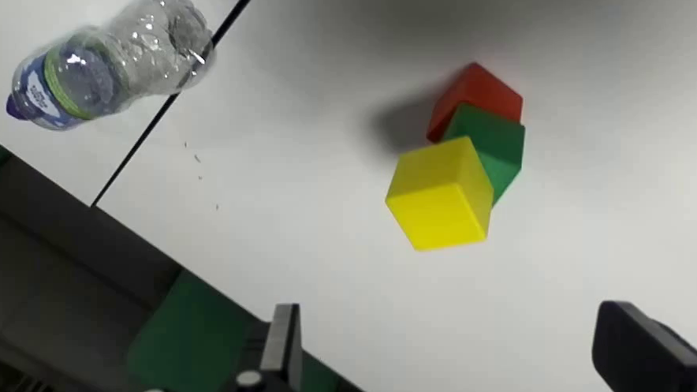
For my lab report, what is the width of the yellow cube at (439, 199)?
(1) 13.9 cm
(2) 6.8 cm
(2)
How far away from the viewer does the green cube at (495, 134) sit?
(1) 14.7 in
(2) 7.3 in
(1)
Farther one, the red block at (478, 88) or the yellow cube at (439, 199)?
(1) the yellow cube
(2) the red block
(2)
